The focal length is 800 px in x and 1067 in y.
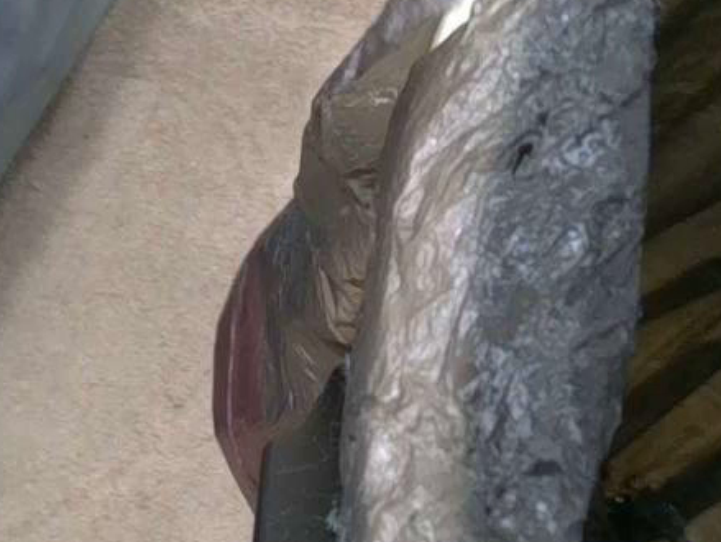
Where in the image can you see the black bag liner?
(500, 411)

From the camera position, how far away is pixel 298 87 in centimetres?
91.0

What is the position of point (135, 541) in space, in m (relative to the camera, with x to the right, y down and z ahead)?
(-0.168, 0.151, 0.575)

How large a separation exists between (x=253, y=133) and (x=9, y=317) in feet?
0.961

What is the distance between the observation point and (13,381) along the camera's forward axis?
0.650 m

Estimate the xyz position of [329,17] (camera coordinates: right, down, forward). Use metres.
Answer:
(-0.040, -0.231, 0.996)

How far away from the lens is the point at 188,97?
0.887m

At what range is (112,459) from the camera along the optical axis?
0.614 metres

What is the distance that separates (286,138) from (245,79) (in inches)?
3.82

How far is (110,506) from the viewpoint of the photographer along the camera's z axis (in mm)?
589

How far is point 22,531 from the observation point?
1.879 ft

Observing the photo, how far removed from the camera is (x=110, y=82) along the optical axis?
35.24 inches

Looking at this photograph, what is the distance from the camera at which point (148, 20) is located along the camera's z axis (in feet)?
3.196
